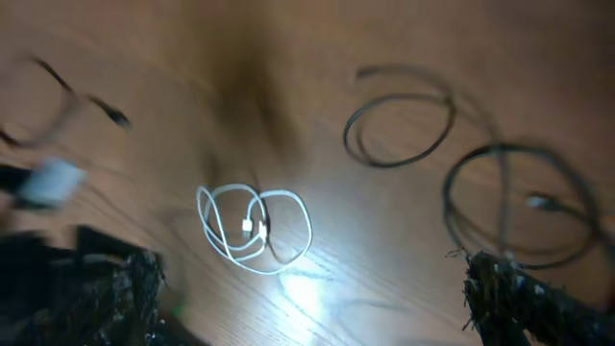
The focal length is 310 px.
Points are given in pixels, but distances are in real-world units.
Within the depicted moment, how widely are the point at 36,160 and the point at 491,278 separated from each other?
0.748 m

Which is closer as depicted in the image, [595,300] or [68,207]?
[595,300]

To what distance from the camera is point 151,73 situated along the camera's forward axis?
50.9 cm

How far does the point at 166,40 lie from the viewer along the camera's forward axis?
50.1 centimetres

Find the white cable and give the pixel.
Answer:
(256, 226)

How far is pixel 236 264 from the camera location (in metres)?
0.467

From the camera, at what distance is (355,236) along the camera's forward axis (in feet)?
1.373

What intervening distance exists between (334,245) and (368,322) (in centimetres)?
11.0

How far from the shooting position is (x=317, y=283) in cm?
43.3

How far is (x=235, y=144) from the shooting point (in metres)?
0.467

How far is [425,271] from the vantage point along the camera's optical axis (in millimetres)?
394

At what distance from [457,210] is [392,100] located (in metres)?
0.160

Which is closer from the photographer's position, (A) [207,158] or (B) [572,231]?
(B) [572,231]

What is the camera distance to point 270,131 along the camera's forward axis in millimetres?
451

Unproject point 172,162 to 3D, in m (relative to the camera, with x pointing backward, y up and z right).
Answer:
(-0.498, 0.014, -0.211)

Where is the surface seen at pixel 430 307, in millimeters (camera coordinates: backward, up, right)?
(-393, -172, 160)

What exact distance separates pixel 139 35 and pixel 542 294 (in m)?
0.610

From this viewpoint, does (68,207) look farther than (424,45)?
Yes
